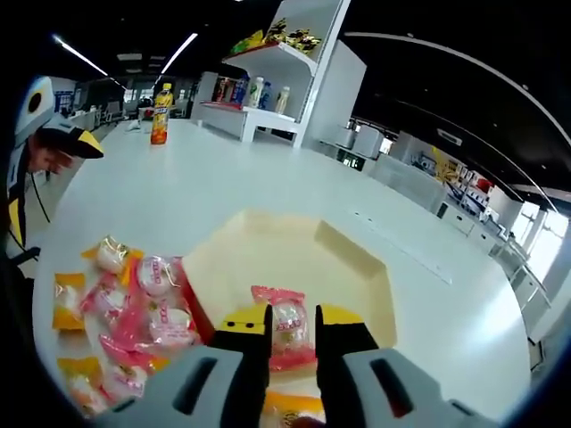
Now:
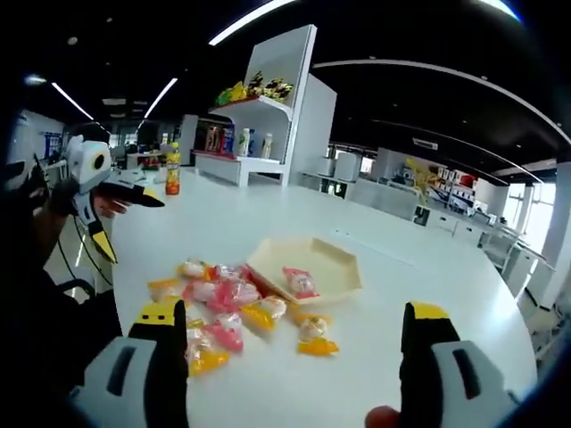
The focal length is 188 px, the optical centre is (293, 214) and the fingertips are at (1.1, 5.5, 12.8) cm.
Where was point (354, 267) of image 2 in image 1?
[383, 283]
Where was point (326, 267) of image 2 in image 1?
[337, 274]
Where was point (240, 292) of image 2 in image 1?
[154, 331]
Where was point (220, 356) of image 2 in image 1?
out of view
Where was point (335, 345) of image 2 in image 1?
out of view
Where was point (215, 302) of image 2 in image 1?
[110, 339]
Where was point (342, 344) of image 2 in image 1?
out of view
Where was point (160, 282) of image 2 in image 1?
[65, 274]
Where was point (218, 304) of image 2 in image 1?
[114, 344]
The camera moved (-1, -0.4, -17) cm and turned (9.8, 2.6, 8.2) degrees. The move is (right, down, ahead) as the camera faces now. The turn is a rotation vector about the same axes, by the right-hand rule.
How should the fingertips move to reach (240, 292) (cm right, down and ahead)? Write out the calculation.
Same point in image 1: (154, 331)
Lens distortion: too large to triangulate
Estimated depth ≈ 23.0 cm
Right of the camera ≈ -7.2 cm
Down from the camera ≈ 10.6 cm
Offset = (right, down, depth) − fingertips = (-7.2, 10.6, 23.0) − (1.1, 5.5, 12.8) = (-8.3, 5.1, 10.2) cm
Between the fingers? no
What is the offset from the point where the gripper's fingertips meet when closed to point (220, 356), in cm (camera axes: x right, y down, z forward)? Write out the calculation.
Same point in image 1: out of view, so can't triangulate
Estimated depth ≈ 14.3 cm
Right of the camera ≈ -7.6 cm
Down from the camera ≈ 14.8 cm
Offset = (right, down, depth) − fingertips = (-7.6, 14.8, 14.3) − (1.1, 5.5, 12.8) = (-8.7, 9.3, 1.5) cm
Between the fingers? no
